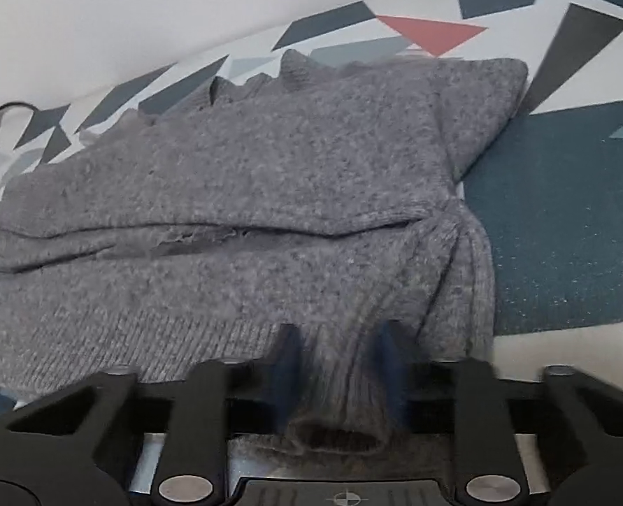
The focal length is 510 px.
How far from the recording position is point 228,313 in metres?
0.218

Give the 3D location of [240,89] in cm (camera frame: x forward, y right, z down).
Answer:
(42.4, -6.1, -13.9)

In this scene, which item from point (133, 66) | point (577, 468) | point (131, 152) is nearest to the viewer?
point (577, 468)

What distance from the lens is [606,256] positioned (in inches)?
7.13

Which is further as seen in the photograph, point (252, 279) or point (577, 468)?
point (252, 279)

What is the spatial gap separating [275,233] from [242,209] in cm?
2.1

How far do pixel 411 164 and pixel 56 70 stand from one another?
2.102 feet

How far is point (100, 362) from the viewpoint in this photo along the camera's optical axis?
0.731 feet

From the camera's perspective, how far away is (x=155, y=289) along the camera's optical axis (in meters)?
0.240

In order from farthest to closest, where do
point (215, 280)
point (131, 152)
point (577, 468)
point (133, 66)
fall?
1. point (133, 66)
2. point (131, 152)
3. point (215, 280)
4. point (577, 468)

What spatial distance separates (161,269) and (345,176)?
3.94 inches

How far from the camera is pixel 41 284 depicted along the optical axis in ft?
0.930

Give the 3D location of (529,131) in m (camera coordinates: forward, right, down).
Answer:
(0.252, 0.115, -0.063)

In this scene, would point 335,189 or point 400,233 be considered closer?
point 400,233

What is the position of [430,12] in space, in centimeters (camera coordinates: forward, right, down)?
(41.1, 10.3, -20.9)

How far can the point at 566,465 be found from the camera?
0.067m

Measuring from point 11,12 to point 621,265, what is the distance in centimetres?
77.5

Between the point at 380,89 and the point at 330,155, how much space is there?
5.1cm

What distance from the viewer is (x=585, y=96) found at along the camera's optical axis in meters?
0.252

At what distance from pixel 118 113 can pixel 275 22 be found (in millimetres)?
207

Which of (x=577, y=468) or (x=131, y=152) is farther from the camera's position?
(x=131, y=152)

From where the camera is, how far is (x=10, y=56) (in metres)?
0.652

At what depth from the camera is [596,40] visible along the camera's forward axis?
28.6 cm
